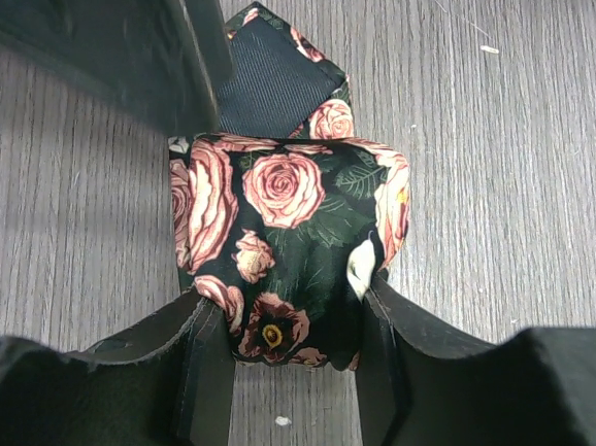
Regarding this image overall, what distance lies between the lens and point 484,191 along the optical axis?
0.175m

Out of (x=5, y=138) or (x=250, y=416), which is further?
(x=5, y=138)

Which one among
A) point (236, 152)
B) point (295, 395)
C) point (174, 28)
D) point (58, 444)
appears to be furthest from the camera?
point (295, 395)

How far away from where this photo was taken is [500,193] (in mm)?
175

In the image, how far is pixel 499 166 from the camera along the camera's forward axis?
177 mm

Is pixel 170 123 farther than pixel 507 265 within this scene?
No

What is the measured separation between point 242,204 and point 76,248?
0.289ft

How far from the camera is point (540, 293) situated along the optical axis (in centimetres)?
16.9

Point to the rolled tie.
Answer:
(283, 239)

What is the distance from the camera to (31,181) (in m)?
0.165

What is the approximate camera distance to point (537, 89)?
184 millimetres

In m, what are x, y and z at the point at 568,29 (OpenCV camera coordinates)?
(0.130, -0.093, 0.189)

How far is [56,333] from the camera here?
156mm

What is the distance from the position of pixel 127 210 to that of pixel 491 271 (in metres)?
0.154

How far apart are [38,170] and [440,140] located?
17.0cm

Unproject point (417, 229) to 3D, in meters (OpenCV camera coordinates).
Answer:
(0.050, 0.003, 0.171)

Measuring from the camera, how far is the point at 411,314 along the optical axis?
0.299ft

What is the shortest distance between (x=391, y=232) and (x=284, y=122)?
7.7 centimetres
